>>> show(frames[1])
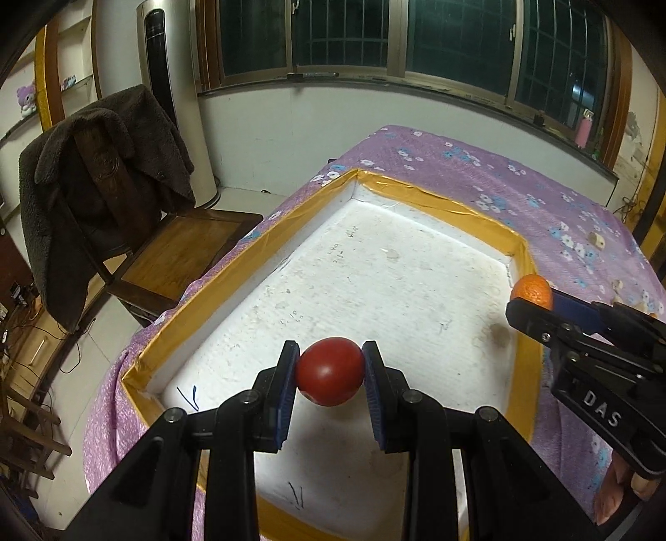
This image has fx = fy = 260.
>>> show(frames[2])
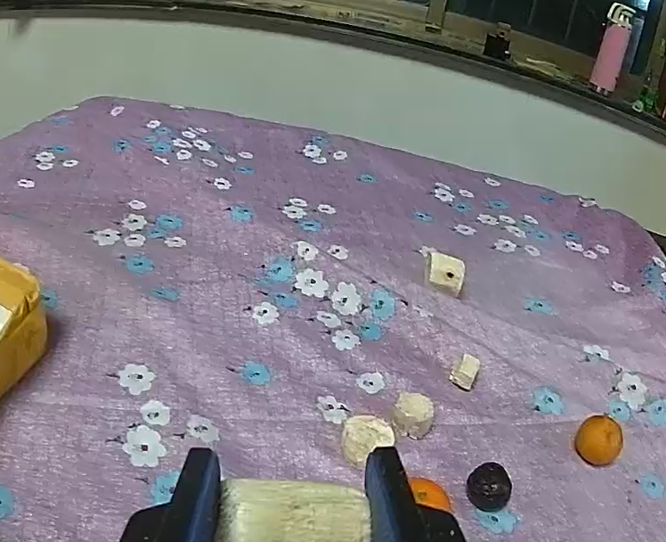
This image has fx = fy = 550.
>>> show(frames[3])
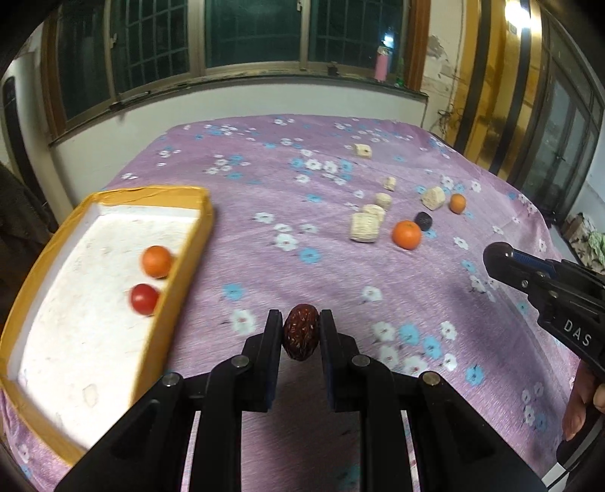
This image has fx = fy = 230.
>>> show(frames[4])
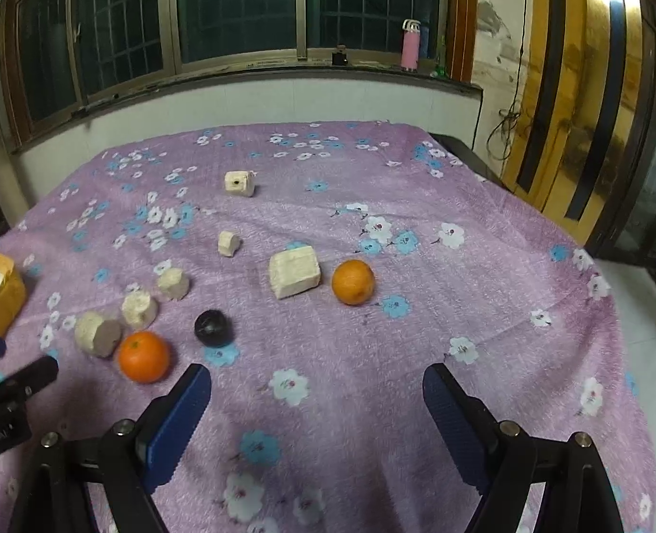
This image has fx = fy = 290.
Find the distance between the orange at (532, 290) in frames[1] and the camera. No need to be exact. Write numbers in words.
Fourteen centimetres
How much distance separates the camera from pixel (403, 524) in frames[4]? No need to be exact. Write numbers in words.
Ten centimetres
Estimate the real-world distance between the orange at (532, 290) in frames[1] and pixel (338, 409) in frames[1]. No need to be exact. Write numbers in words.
Fifteen centimetres
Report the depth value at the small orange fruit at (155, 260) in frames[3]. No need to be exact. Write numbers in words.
Eighteen centimetres
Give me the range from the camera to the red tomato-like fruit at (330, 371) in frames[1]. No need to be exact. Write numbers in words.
Nine centimetres
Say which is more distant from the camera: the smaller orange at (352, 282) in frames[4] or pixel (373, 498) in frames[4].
The smaller orange at (352, 282) in frames[4]
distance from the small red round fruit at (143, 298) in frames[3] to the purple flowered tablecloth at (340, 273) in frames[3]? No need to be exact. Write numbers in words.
Eighteen centimetres
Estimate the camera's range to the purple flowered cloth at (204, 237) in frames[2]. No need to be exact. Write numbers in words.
Forty-three centimetres
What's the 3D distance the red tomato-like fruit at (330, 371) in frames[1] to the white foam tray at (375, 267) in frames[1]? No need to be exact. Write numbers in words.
Fourteen centimetres
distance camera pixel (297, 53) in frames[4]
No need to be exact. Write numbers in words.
Ninety-seven centimetres
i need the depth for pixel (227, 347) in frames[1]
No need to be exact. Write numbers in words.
Sixteen centimetres
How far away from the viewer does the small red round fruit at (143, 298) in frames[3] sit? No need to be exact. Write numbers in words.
Sixteen centimetres
